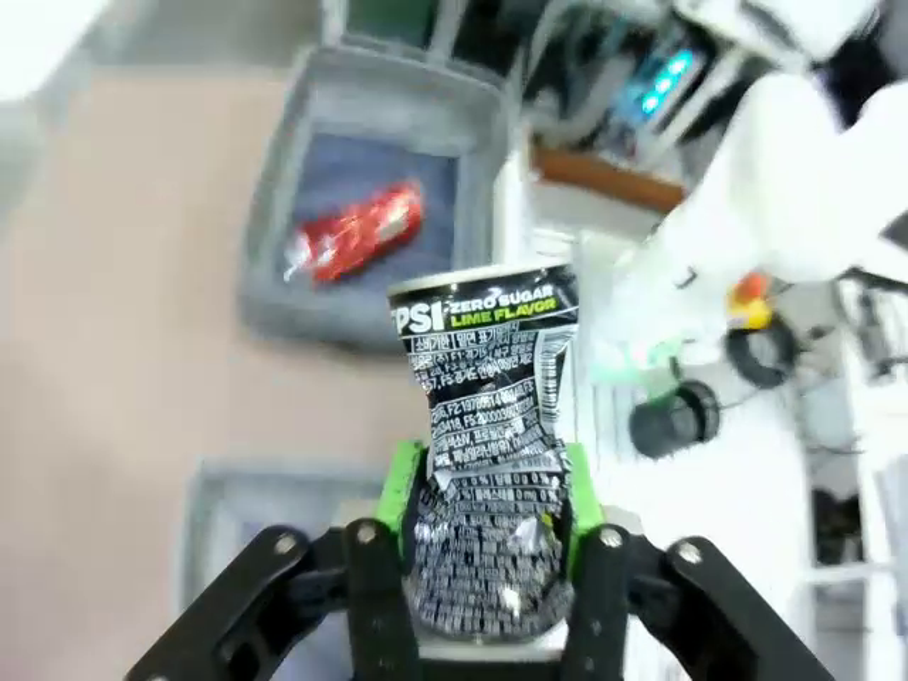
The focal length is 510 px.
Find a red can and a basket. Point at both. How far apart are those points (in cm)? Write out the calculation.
Red can: at (356, 234), depth ~ 44.4 cm
Basket: at (280, 213), depth ~ 46.3 cm
Offset in the image plane ~ 8.5 cm
Depth offset = 46.3 - 44.4 = 1.9 cm
Total distance = sqrt(offset in the image plane**2 + depth offset**2) = sqrt(8.5**2 + 1.9**2) = 8.7 cm
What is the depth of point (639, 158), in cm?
183.8
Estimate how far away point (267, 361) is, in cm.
43.2
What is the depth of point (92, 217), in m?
0.432
